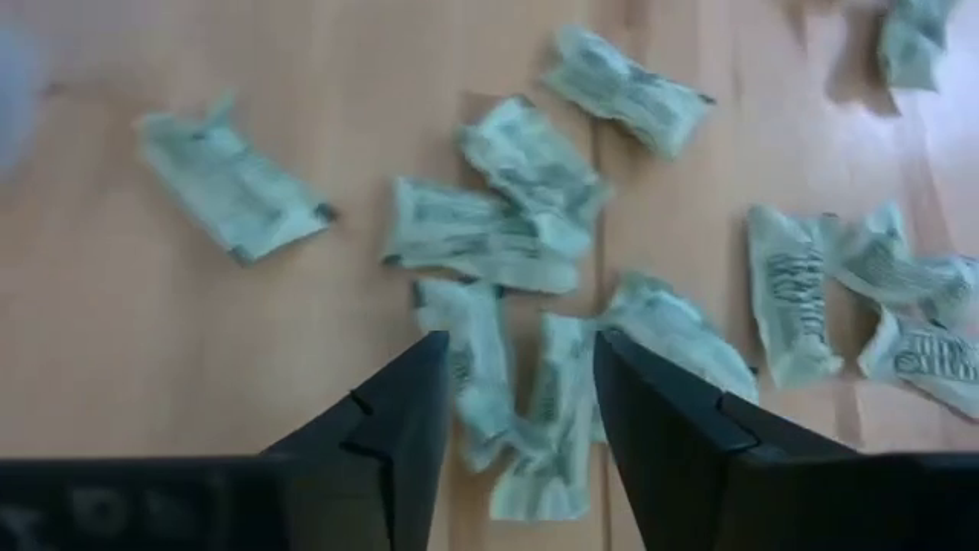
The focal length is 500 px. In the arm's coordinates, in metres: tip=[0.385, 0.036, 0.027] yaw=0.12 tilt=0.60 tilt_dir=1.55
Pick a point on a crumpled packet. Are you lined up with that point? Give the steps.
Crumpled packet: at (478, 368)
Where the gripper would land, going straight down: (513, 365)
Offset right in the image ≈ -0.010 m
Offset up in the image ≈ -0.001 m
Image right, in the arm's axes = (cos(yaw), sin(yaw)) = (cos(0.12), sin(0.12)) = (0.993, 0.120)
Image up, in the arm's axes = (-sin(yaw), cos(yaw)) = (-0.120, 0.993)
Move = offset right × image right + offset up × image up = -0.010 × (0.993, 0.120) + (-0.001) × (-0.120, 0.993) = (-0.010, -0.002) m
Target = tip + move = (0.385, 0.036) + (-0.010, -0.002) = (0.375, 0.034) m
Distance to move = √((-0.010)² + (-0.002)²) = 0.010 m
Lined up (within 0.02 m)? 0.010 < 0.02, so yes
